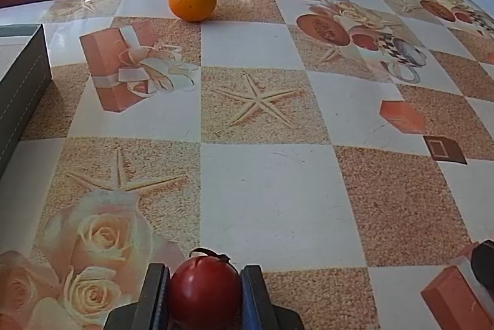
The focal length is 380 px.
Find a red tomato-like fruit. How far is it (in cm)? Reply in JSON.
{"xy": [205, 287], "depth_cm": 10.6}
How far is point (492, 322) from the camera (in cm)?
11.7
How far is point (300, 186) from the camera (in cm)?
16.0
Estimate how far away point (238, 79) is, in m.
0.210
